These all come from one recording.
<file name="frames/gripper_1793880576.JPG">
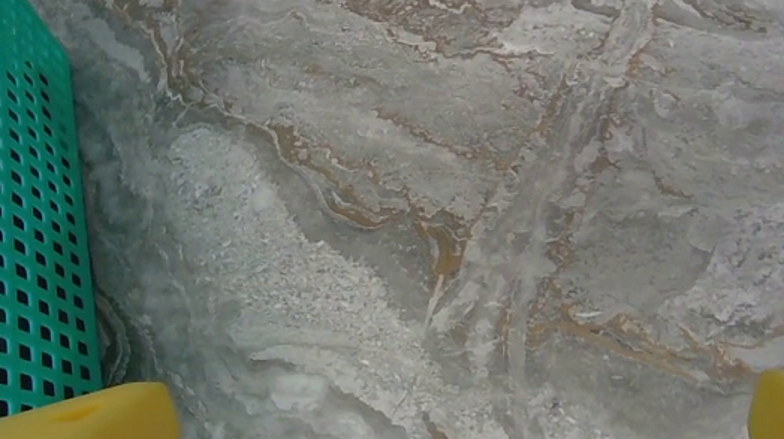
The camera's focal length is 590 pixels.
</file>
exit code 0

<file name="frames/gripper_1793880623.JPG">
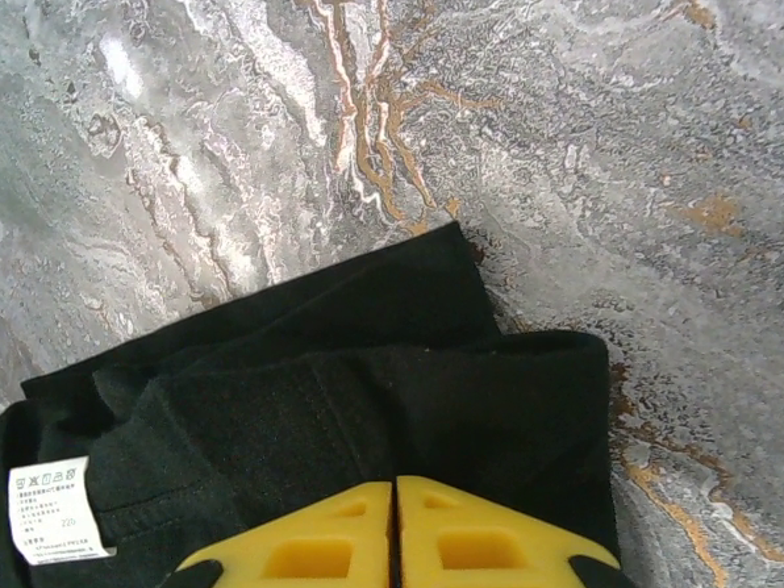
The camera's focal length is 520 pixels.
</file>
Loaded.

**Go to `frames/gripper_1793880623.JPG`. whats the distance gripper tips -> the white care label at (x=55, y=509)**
9.6 centimetres

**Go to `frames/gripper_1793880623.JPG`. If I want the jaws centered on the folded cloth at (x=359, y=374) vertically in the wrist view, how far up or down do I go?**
up: 1.3 centimetres

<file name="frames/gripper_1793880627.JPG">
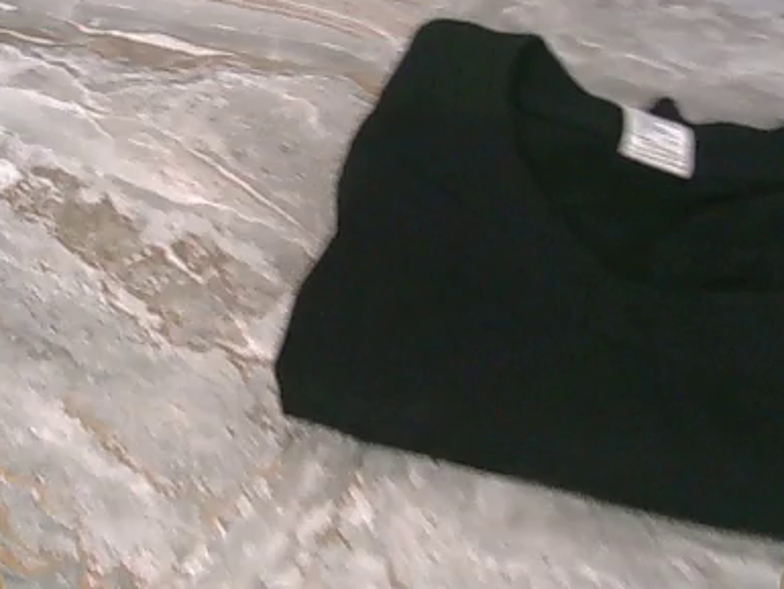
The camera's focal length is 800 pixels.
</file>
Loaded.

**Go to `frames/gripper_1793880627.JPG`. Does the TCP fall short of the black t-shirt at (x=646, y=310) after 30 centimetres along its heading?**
no

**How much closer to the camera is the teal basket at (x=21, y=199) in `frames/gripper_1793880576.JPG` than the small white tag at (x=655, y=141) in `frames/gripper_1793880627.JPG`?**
8.2 centimetres

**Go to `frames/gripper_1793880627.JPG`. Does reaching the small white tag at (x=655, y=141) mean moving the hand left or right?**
right

